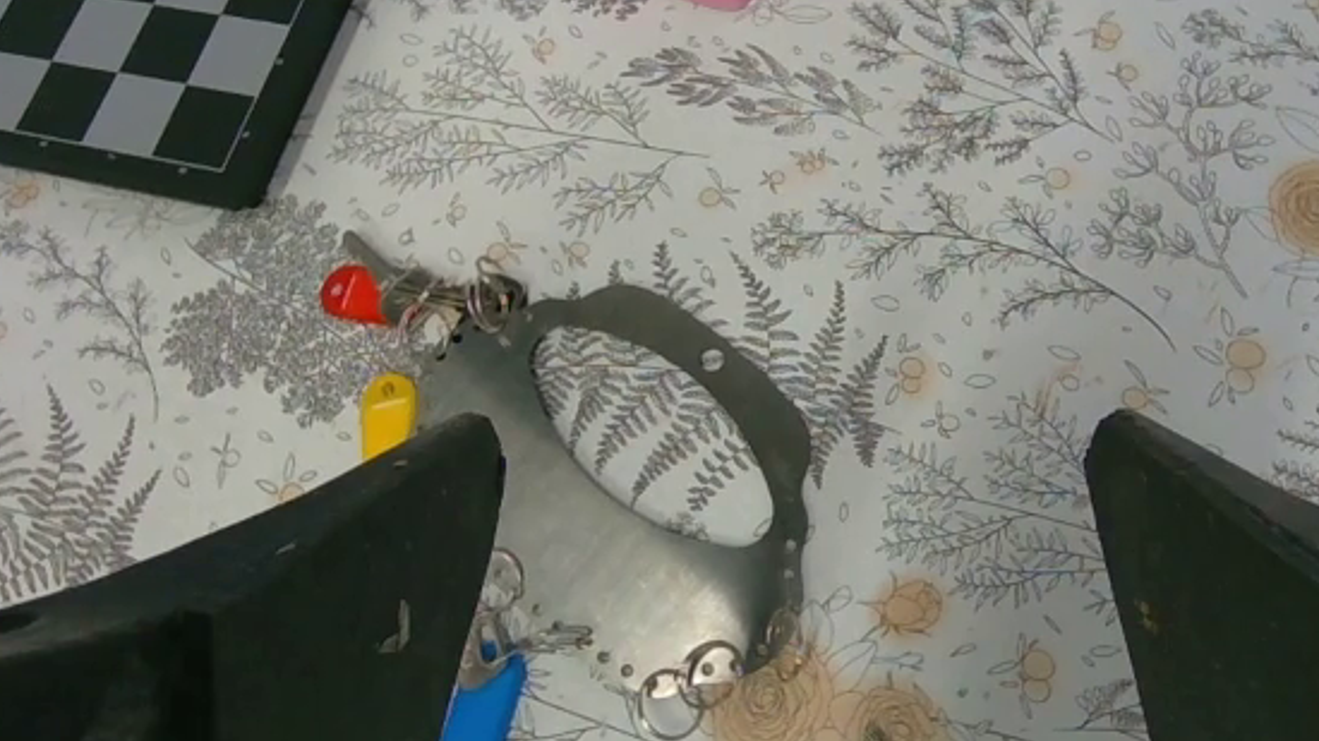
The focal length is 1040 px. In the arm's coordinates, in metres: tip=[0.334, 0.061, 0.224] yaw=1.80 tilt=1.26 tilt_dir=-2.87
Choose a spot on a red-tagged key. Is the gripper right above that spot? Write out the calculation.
Red-tagged key: pixel (346, 288)
Going straight down, the gripper lands at: (883, 602)
Error right in the picture ≈ -0.211 m
Error up in the picture ≈ 0.124 m
Picture right, in the arm's axes = (cos(yaw), sin(yaw)) = (cos(1.80), sin(1.80)) = (-0.227, 0.974)
Picture up, in the arm's axes = (-sin(yaw), cos(yaw)) = (-0.974, -0.227)
Move = error right × picture right + error up × picture up = -0.211 × (-0.227, 0.974) + 0.124 × (-0.974, -0.227) = (-0.073, -0.234) m
Target = tip + move = (0.334, 0.061) + (-0.073, -0.234) = (0.261, -0.173) m
Distance to move = √((-0.073)² + (-0.234)²) = 0.245 m
Lined up (within 0.02 m)? 0.245 ≥ 0.02, so no
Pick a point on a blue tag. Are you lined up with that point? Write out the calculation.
Blue tag: pixel (480, 708)
Going straight down, the gripper lands at: (883, 602)
Error right in the picture ≈ -0.137 m
Error up in the picture ≈ -0.034 m
Picture right, in the arm's axes = (cos(yaw), sin(yaw)) = (cos(1.80), sin(1.80)) = (-0.227, 0.974)
Picture up, in the arm's axes = (-sin(yaw), cos(yaw)) = (-0.974, -0.227)
Move = error right × picture right + error up × picture up = -0.137 × (-0.227, 0.974) + (-0.034) × (-0.974, -0.227) = (0.064, -0.126) m
Target = tip + move = (0.334, 0.061) + (0.064, -0.126) = (0.398, -0.065) m
Distance to move = √(0.064² + (-0.126)²) = 0.141 m
Lined up (within 0.02 m)? 0.141 ≥ 0.02, so no
